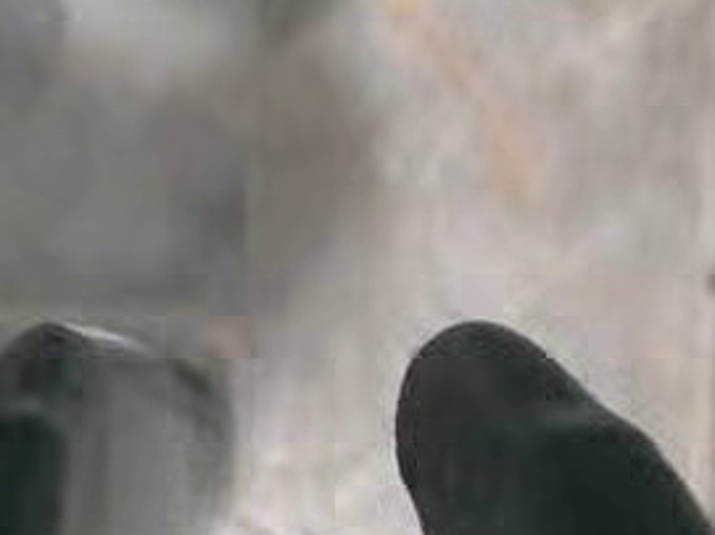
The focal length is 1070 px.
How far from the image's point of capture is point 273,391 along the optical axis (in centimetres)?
65.0

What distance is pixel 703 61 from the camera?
2.333 ft

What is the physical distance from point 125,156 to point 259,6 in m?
0.122

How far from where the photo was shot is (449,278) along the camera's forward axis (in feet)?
2.213

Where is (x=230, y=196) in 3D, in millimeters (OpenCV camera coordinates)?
(-77, -43, 649)

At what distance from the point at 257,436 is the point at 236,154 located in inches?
6.73

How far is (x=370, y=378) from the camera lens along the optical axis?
662mm

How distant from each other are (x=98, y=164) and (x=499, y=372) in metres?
0.573

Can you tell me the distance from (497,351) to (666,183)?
63.6 centimetres

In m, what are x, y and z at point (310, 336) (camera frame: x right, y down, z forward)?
(-0.030, 0.042, 0.656)

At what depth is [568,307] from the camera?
689mm

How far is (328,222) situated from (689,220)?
0.733 ft

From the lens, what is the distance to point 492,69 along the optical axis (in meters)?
0.684

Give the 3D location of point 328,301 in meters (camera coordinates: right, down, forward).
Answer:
(-0.019, 0.021, 0.659)

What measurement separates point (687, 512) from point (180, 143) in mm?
593

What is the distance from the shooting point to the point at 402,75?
2.207 feet

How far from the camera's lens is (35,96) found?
628 mm

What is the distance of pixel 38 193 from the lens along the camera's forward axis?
62.6 cm
